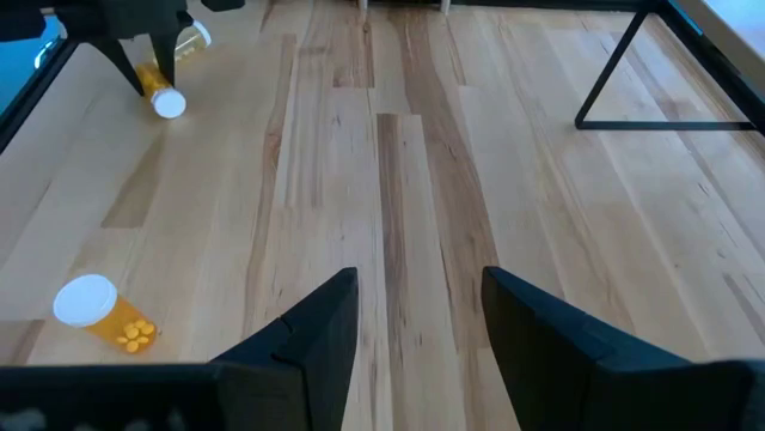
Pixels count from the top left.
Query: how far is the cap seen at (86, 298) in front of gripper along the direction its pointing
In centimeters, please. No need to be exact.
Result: 7cm.
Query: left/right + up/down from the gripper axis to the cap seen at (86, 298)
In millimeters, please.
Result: Left 165mm; down 52mm.
